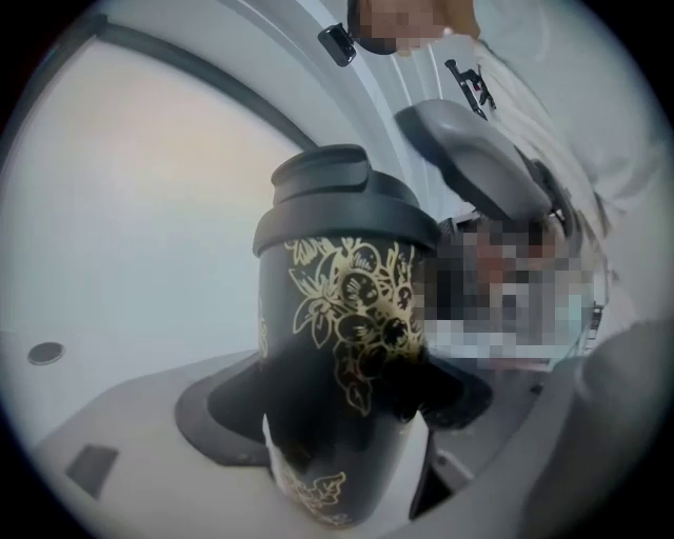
From where the camera is, is the spot at (x=393, y=146) the more distant one compared to the spot at (x=275, y=164)? Yes or no? yes
Give the depth of the spot at (x=393, y=170) relative to the camera. 1.31m
Let me check the distance from the spot at (x=275, y=164) to the spot at (x=269, y=139). 0.16m
What distance separates the spot at (x=191, y=288) from the camera? 0.49m
Between the spot at (x=269, y=139) and the spot at (x=220, y=282), which is nearer the lens? the spot at (x=220, y=282)
Please tell me the depth of the spot at (x=395, y=157) as seen from the camera. 1.16m
Length of the straight line joining the spot at (x=395, y=157) and the spot at (x=220, y=282)? 1.55m
Please determine how far apart the spot at (x=393, y=170) and the spot at (x=393, y=146) are. 0.28m
